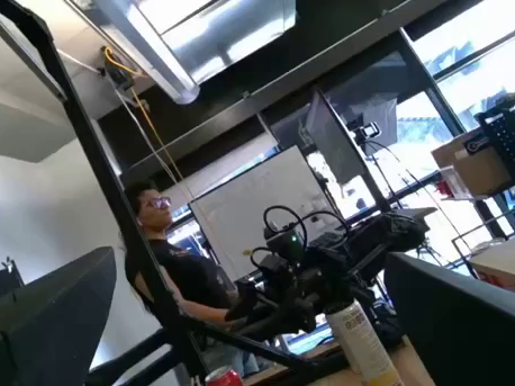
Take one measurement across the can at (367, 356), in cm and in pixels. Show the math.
Actual size ≈ 5.6 cm
Edge pixels: (351, 366), (383, 348)
Size in the image = √((383 − 351)² + (366 − 348)²) = 37 px
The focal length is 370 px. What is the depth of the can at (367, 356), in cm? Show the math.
Depth = focal length × actual size ÷ size in the image = 370 × 5.6 ÷ 37 = 56.0 cm
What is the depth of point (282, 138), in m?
3.312
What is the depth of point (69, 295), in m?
0.076
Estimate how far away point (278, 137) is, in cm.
332.2
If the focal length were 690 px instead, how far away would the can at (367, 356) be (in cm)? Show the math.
Depth = focal length × actual size ÷ size in the image = 690 × 5.6 ÷ 37 = 104.4 cm
